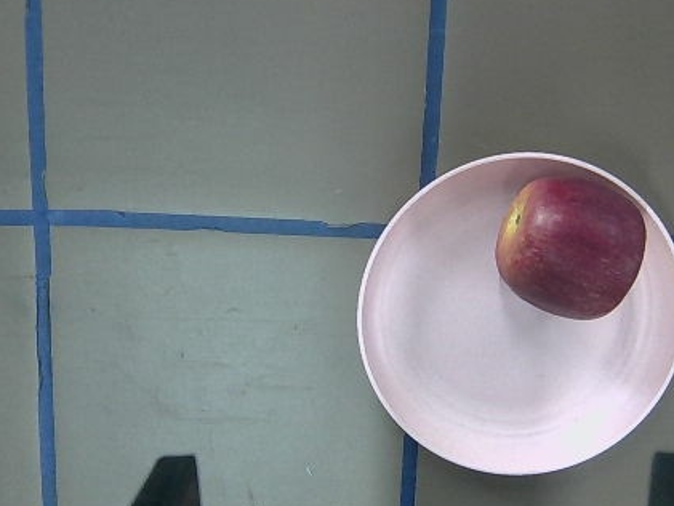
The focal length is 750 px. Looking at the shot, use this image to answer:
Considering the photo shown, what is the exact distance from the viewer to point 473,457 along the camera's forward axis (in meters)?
0.459

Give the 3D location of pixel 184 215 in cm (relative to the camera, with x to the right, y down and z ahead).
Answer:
(-9.4, -2.3, 47.1)

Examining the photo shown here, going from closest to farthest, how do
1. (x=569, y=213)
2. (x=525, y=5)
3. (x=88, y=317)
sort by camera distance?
(x=569, y=213), (x=525, y=5), (x=88, y=317)

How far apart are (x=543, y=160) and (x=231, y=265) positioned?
0.200 meters

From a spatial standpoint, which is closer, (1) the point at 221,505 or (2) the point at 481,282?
(2) the point at 481,282

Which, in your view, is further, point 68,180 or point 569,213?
point 68,180

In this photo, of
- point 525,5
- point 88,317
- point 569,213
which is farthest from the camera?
point 88,317

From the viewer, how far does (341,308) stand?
1.557 feet

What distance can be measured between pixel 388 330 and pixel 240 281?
0.321 ft

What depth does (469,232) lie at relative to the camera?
1.502ft

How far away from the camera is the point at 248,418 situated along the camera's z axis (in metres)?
0.488

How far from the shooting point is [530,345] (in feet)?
1.528

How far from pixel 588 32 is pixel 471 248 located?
145 millimetres

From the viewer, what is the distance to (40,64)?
0.463 m

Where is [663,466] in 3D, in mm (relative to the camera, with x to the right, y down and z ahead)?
(60, 40, 134)

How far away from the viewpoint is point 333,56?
0.455 m

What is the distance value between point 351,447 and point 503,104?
0.238 m

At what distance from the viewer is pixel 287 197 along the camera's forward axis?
467 mm

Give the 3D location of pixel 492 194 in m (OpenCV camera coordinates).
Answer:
(0.093, -0.035, 0.449)

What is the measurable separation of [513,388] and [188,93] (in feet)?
0.891

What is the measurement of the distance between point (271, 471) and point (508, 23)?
0.319 meters

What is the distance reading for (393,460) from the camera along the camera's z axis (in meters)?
0.487
